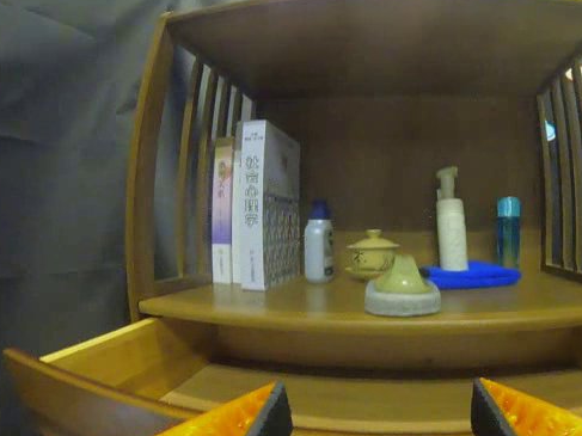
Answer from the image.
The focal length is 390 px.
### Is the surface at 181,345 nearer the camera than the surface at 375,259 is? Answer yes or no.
Yes

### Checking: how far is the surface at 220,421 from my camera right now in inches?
4.7

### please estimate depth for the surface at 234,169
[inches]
21.6

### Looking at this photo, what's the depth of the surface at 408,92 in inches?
24.9

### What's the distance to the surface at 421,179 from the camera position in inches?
25.2

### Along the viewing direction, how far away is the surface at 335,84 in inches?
24.3

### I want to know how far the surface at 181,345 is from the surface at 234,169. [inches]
11.1

